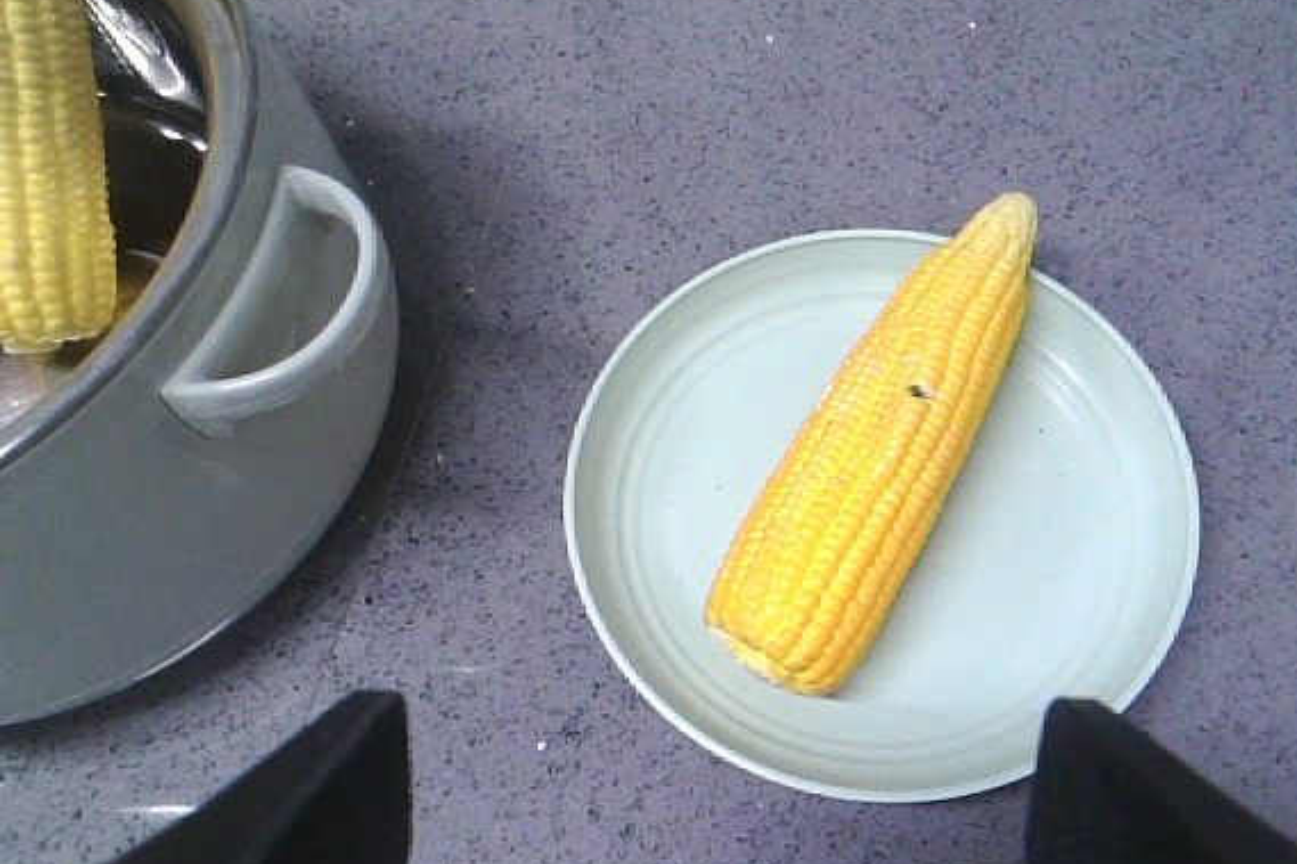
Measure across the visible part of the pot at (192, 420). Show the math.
Actual size ≈ 17.9 cm
Edges: (105, 695), (299, 89)
Apparent size = √((299 - 105)² + (695 - 89)²) = 636 px
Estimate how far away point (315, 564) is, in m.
0.382
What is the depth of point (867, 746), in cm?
33.8
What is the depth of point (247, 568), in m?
0.331
